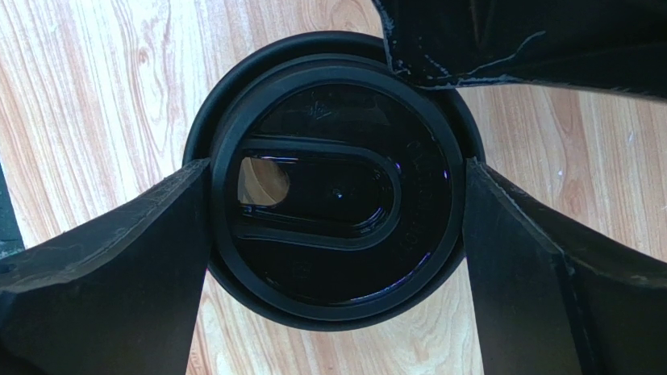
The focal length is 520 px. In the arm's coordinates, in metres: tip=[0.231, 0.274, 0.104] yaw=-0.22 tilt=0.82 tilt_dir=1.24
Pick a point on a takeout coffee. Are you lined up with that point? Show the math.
Takeout coffee: at (336, 191)
Spot straight below the gripper: (332, 175)
Offset right in the image ≈ 0.001 m
Offset up in the image ≈ -0.003 m
Image right, in the arm's axes = (cos(yaw), sin(yaw)) = (cos(-0.22), sin(-0.22)) = (0.976, -0.218)
Image up, in the arm's axes = (-sin(yaw), cos(yaw)) = (0.218, 0.976)
Move = offset right × image right + offset up × image up = 0.001 × (0.976, -0.218) + (-0.003) × (0.218, 0.976) = (0.000, -0.003) m
New position = tip + move = (0.231, 0.274) + (0.000, -0.003) = (0.231, 0.271) m
Distance to move = √(0.000² + (-0.003)²) = 0.003 m
Lined up (within 0.02 m)? 0.003 < 0.02, so yes
